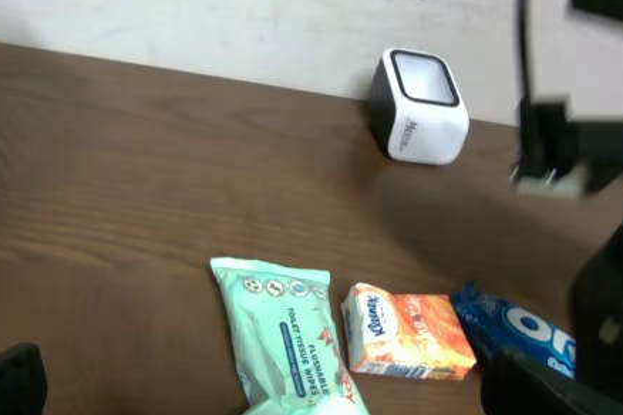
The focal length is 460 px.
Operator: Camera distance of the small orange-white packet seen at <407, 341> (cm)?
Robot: Maybe 27.7 centimetres.
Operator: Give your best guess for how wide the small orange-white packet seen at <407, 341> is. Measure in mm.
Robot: Just about 51 millimetres.
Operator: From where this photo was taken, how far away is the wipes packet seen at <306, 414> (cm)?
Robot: The camera is 23.0 centimetres from the wipes packet seen at <306, 414>.
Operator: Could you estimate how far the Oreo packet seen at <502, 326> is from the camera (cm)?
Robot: Around 30.3 centimetres.
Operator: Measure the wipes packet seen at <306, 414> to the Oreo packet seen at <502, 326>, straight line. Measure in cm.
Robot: Looks like 15.7 centimetres.
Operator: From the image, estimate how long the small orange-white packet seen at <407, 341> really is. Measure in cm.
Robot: About 7.3 centimetres.
